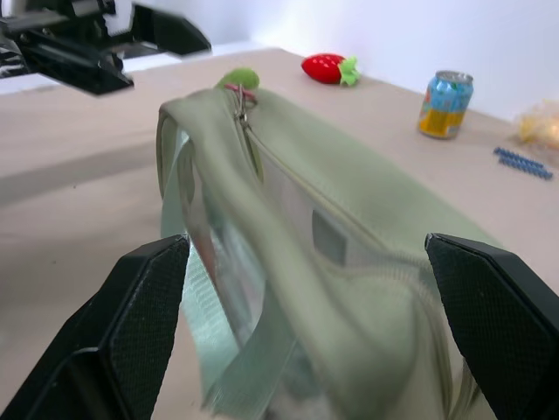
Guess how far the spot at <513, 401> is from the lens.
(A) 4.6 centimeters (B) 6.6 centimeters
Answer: (B) 6.6 centimeters
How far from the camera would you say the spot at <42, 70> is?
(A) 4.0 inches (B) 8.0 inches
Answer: (B) 8.0 inches
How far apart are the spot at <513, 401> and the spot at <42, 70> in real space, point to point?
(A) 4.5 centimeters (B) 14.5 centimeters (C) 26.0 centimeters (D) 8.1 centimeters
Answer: (C) 26.0 centimeters
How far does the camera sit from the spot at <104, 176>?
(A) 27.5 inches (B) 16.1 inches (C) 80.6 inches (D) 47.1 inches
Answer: (B) 16.1 inches
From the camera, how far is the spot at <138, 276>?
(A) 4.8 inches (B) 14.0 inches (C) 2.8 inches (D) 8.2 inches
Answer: (C) 2.8 inches
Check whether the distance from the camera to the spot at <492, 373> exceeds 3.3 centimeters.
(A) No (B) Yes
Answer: (B) Yes
